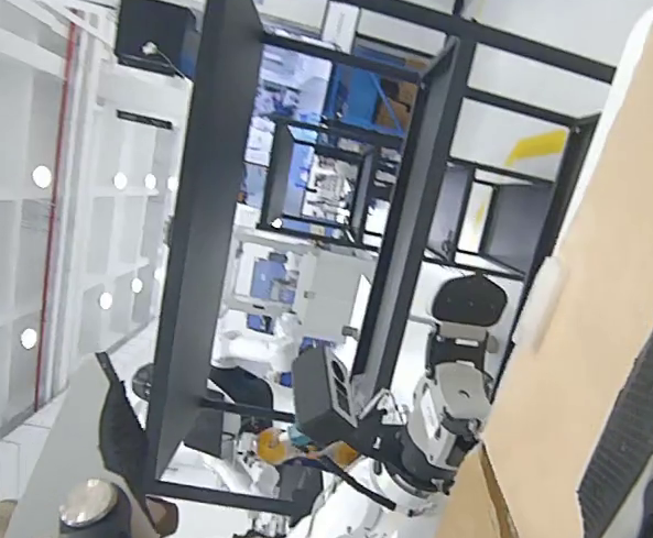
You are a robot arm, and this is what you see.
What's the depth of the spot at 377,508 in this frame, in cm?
Roughly 43 centimeters.
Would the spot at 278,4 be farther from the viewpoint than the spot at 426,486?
Yes.
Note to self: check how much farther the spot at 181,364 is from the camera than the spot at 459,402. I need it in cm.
My estimate is 48 centimeters.
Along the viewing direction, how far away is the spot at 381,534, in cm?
Approximately 43 centimeters.
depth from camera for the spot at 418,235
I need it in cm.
The depth is 75 centimeters.
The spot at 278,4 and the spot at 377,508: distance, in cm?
I get 311 centimeters.
